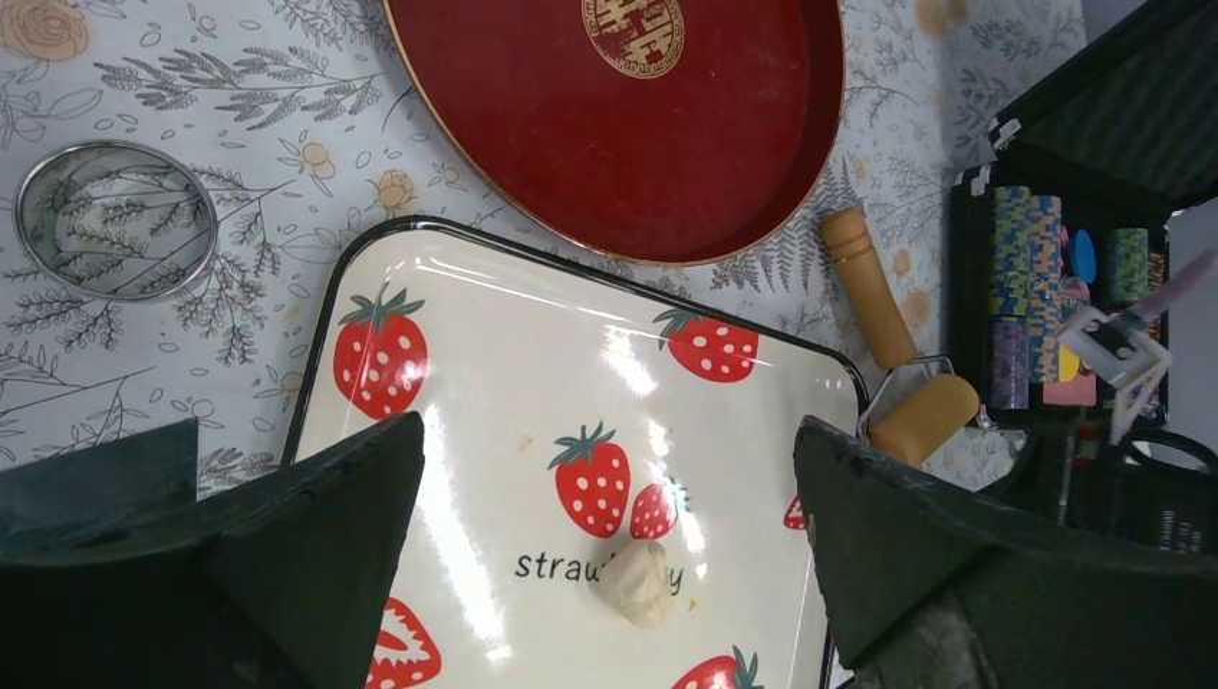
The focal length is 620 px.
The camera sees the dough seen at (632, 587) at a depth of thirteen inches.
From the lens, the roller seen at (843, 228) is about sixteen inches away.
